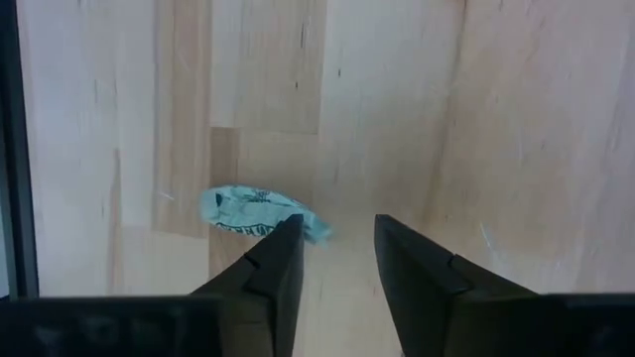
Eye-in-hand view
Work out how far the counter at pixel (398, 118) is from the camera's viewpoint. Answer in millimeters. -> about 109 mm
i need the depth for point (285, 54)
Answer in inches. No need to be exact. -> about 5 in
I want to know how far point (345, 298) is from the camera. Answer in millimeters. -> about 123 mm
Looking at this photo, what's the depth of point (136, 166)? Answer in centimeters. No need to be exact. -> about 14 cm
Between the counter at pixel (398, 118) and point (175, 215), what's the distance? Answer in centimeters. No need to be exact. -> about 10 cm
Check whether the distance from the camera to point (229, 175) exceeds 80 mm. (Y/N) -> Y
